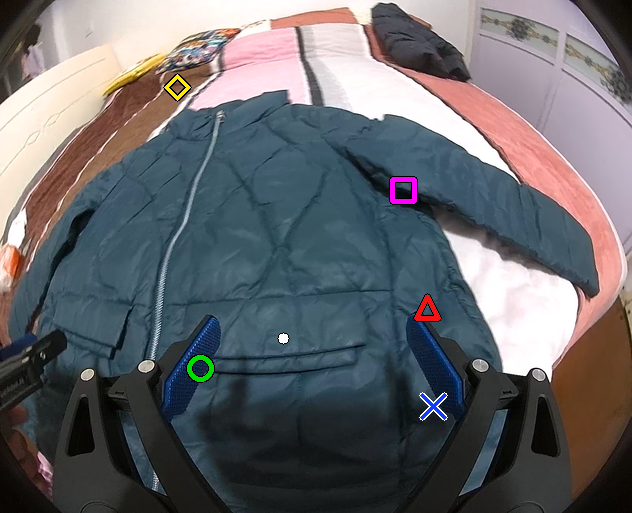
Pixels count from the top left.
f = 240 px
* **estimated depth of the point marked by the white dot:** 15.5cm
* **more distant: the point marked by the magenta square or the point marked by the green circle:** the point marked by the magenta square
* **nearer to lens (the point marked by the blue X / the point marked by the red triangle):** the point marked by the blue X
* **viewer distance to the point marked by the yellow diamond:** 74.1cm
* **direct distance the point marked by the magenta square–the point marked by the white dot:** 16.8cm
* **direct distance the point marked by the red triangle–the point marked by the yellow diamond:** 116.7cm
